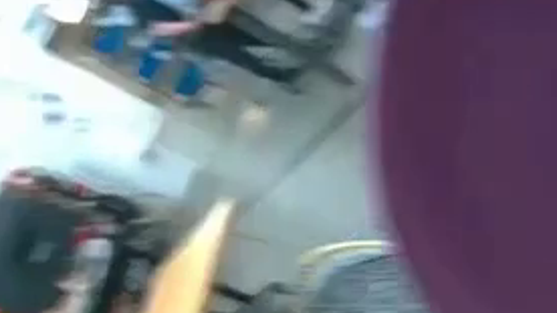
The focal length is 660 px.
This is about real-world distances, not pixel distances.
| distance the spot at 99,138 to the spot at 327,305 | 13.2ft |
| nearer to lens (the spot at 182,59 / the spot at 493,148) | The spot at 493,148 |
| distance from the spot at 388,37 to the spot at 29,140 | 14.3ft |
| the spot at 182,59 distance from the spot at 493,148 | 14.8ft |
